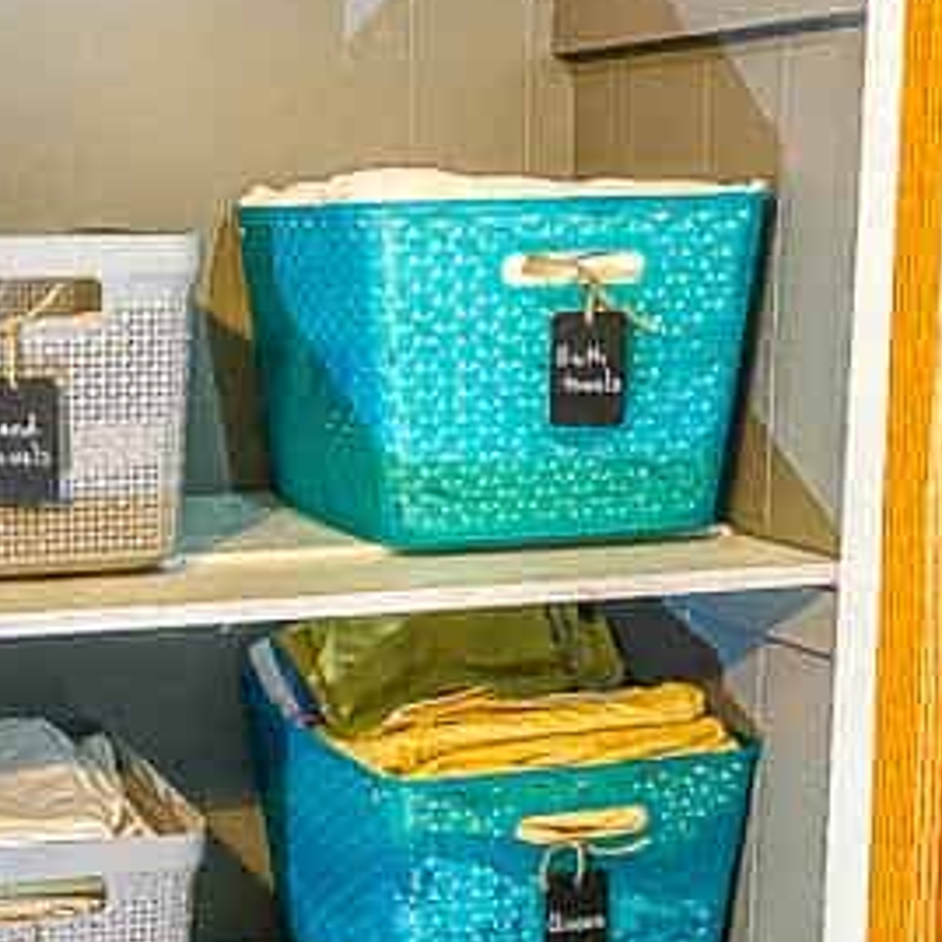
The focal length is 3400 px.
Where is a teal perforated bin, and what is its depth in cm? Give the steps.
Position in the image: (485, 358)
Edges: (260, 358), (744, 351)
Apparent span = √((744 − 260)² + (358 − 351)²) = 484 px
Physical span ≈ 29.7 cm
Distance from the camera = focal length × physical span / apparent span = 3400 × 29.7 / 484 = 208.6 cm
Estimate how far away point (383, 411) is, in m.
2.07
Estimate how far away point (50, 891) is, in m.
2.03
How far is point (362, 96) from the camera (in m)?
2.34
